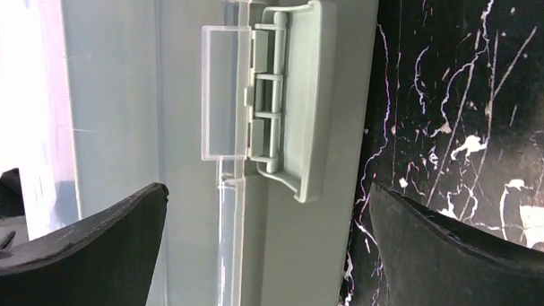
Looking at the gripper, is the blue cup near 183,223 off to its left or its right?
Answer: I can't find the blue cup in this picture.
how far is the grey-green latch in front of gripper along the direction its pointing
A rough figure will do.
Answer: Roughly 2 inches.
